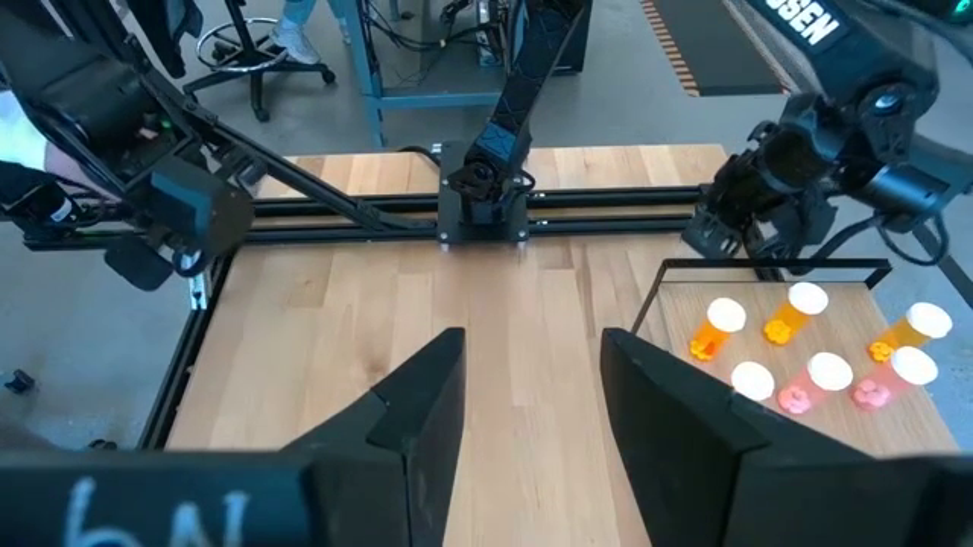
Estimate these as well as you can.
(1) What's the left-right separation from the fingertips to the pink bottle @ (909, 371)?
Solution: 291 mm to the right.
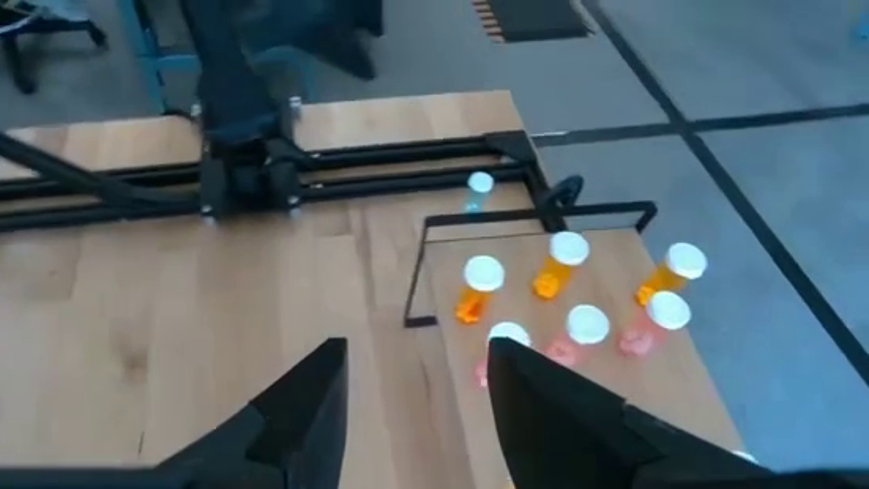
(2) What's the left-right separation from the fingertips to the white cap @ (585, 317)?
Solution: 137 mm to the right.
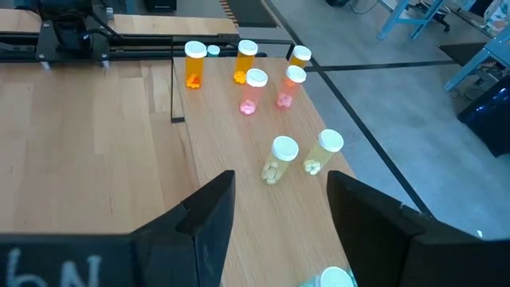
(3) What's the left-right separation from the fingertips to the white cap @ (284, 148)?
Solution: 20 mm to the right.
